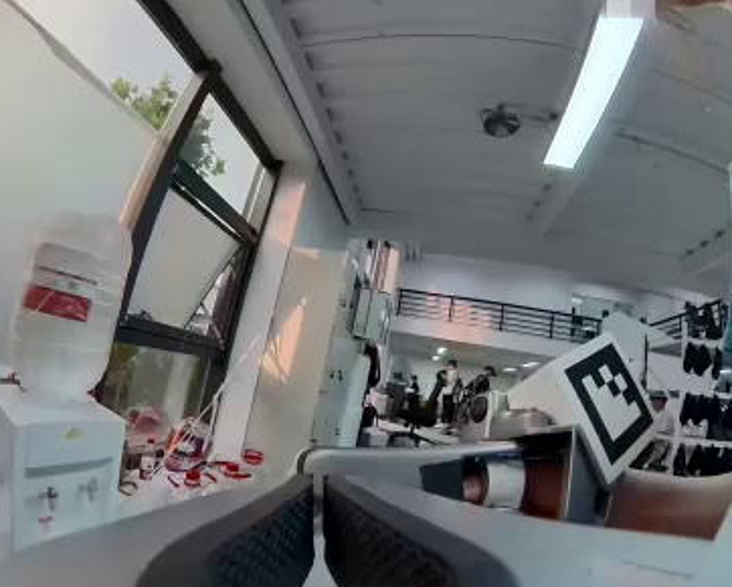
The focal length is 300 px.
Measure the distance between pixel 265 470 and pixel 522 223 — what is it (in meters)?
3.245

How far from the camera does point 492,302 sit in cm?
583.0

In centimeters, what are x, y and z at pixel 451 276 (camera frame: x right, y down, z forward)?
(171.0, -35.6, 612.9)

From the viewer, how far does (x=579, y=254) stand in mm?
3179

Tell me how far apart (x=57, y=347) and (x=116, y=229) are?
0.308 m

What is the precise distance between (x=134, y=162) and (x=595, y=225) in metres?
3.687

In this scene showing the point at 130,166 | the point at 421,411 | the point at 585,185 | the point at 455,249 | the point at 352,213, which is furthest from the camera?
the point at 421,411

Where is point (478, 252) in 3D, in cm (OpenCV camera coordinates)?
(135.5, -51.2, 369.2)

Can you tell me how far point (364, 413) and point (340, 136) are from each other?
119.09 inches

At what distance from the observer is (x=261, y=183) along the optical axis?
2261mm

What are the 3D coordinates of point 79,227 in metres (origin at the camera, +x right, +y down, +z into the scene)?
(-0.617, -0.168, 0.501)

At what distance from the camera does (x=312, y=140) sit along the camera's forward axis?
221.7 cm

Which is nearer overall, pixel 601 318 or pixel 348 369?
pixel 348 369

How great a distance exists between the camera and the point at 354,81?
1.865 m

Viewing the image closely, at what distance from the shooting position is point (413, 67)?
1698 mm

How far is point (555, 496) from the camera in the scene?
0.113m

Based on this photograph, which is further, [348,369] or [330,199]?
[330,199]

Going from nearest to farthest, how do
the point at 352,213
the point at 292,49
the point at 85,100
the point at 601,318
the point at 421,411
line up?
the point at 85,100, the point at 292,49, the point at 352,213, the point at 421,411, the point at 601,318

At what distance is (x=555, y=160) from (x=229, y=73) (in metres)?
2.012

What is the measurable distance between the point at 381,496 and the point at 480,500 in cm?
7.3

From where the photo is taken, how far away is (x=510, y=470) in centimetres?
12.7

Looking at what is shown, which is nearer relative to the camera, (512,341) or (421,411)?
(421,411)

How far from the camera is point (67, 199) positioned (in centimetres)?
84.6
